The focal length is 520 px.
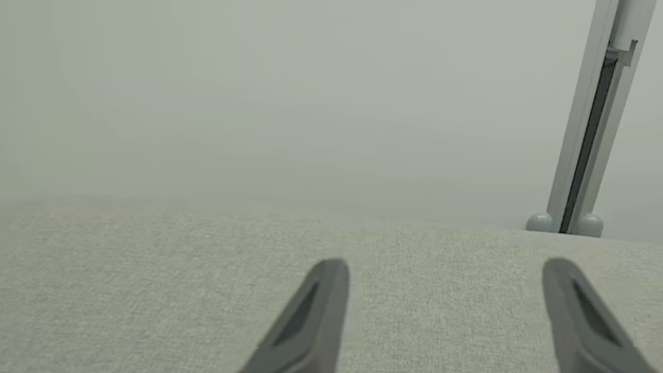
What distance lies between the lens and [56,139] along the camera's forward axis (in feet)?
2.692

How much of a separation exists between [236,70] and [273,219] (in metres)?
0.354

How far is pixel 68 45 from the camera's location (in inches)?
30.14

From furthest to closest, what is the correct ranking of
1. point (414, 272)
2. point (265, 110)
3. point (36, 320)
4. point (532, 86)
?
point (265, 110) → point (532, 86) → point (414, 272) → point (36, 320)

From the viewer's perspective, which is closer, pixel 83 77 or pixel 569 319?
pixel 569 319

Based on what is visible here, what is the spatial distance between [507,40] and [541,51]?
0.048 m

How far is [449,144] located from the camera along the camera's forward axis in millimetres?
730

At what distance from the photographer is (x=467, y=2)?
2.158ft

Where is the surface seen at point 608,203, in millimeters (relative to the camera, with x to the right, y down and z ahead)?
(424, 23, 737)

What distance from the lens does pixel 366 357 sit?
0.274 metres

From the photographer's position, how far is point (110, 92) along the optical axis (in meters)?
0.782

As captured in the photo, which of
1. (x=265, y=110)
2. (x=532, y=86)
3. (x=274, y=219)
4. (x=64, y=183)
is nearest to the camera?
(x=274, y=219)

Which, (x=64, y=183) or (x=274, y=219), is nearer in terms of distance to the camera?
(x=274, y=219)

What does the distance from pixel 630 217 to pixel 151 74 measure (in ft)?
2.356

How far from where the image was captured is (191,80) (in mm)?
756

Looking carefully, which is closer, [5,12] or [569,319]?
[569,319]

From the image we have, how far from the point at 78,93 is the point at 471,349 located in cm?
68.4

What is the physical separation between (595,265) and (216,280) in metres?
0.274

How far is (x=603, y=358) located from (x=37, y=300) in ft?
1.115

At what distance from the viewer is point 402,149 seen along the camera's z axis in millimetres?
745

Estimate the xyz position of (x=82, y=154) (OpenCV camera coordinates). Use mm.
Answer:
(-339, -41, 824)

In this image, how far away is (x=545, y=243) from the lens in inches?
16.05

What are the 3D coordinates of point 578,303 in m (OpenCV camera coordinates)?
(0.042, 0.020, 0.082)
